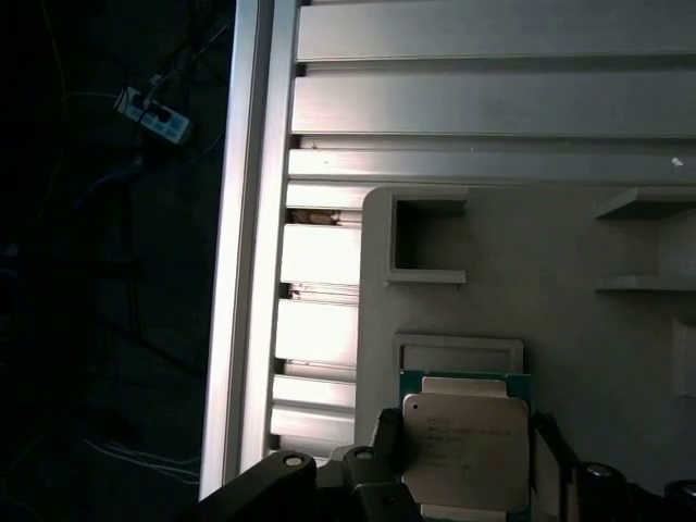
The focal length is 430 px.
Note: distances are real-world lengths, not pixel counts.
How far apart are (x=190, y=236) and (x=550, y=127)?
1.01 metres

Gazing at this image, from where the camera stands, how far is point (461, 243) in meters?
0.19

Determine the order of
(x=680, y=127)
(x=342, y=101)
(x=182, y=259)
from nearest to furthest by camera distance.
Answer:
(x=680, y=127) → (x=342, y=101) → (x=182, y=259)

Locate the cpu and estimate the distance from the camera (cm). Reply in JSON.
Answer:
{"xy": [468, 446], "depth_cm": 13.7}

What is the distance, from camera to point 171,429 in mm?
1061

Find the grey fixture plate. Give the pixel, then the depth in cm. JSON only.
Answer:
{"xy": [544, 250], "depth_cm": 18.4}

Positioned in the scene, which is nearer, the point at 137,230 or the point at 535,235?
the point at 535,235

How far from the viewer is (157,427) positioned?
107.4 centimetres

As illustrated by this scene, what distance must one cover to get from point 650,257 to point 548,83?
0.09m

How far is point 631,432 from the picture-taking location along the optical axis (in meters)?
0.17

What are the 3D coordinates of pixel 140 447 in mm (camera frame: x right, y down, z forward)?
(-522, 452, 1086)

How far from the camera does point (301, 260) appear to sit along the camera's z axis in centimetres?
21.1

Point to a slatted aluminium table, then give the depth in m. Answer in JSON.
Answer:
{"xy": [457, 109], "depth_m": 0.203}

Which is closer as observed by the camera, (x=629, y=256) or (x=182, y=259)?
(x=629, y=256)

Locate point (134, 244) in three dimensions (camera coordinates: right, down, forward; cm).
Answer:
(-55.9, -6.7, 113.1)

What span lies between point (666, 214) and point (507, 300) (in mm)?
69

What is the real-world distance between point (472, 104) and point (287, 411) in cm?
17.3

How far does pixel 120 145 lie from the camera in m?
1.16

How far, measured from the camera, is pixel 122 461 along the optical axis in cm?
110.3

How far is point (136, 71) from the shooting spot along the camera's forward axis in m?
1.16
